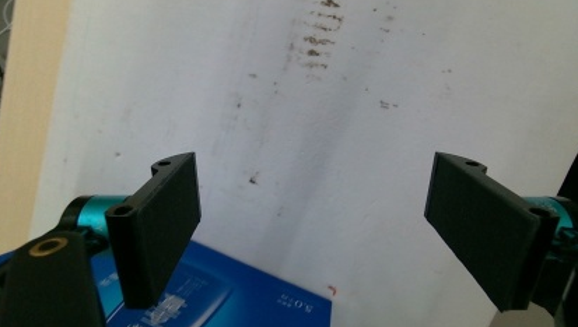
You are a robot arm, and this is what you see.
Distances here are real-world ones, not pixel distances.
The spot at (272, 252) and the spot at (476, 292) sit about 19.7 cm from each other.
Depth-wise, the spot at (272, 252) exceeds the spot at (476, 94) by 5.0 cm.
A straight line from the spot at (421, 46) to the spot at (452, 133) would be 8.1 cm long.
